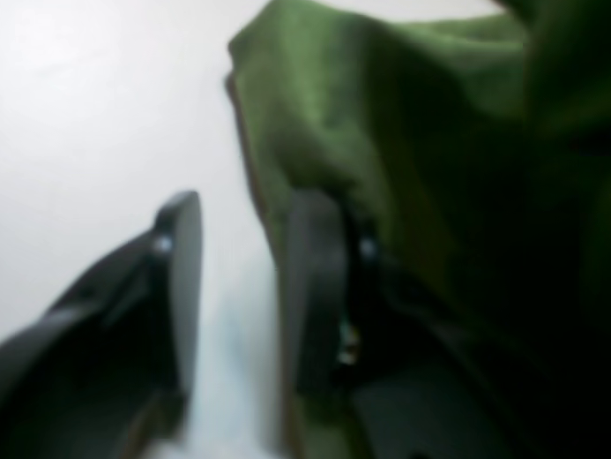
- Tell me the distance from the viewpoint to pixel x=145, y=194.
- It's roughly 0.134m from the lens.
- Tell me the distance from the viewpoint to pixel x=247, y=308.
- It's roughly 0.135m from the lens.
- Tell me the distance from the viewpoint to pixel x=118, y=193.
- It's roughly 0.132m from the lens.
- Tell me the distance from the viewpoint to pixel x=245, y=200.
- It's roughly 0.144m from the lens.
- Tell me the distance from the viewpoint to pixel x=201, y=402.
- It's roughly 0.124m from the lens.
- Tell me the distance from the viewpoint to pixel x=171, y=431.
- It's roughly 0.119m from the lens.
